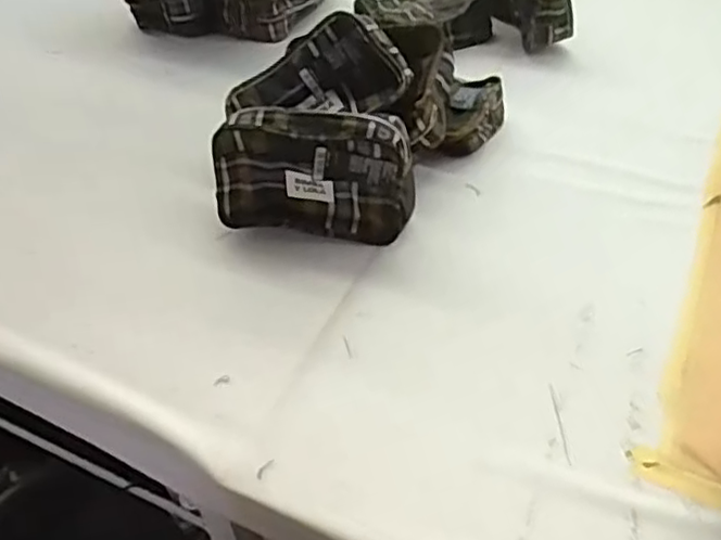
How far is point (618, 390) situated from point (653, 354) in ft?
0.183

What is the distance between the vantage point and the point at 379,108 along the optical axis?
2.452 ft

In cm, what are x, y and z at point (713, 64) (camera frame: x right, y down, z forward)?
(54.8, -31.9, 109.4)

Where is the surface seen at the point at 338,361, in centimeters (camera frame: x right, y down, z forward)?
(-2.0, 8.3, 64.1)

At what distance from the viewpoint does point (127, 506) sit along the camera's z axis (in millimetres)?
1161

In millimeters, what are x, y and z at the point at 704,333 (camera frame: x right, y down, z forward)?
(317, 59, 651)

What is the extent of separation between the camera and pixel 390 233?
0.752m

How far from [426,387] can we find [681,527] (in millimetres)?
222

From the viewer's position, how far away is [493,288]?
0.691 metres

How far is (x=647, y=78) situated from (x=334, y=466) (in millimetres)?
803

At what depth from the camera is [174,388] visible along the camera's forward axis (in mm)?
607

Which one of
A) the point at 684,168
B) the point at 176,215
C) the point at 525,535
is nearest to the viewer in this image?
the point at 525,535

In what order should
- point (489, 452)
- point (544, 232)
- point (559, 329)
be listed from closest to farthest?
1. point (489, 452)
2. point (559, 329)
3. point (544, 232)

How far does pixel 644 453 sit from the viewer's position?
563 millimetres

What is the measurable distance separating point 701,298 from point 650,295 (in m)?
0.051

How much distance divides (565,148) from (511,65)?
0.150 metres

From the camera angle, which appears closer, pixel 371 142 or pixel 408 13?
pixel 371 142

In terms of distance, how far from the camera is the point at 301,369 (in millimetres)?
639

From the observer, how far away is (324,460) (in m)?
0.571

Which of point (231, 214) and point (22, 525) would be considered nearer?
point (231, 214)

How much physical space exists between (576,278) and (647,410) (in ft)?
0.501

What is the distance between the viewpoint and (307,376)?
63.3cm

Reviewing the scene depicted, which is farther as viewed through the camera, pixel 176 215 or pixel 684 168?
pixel 684 168
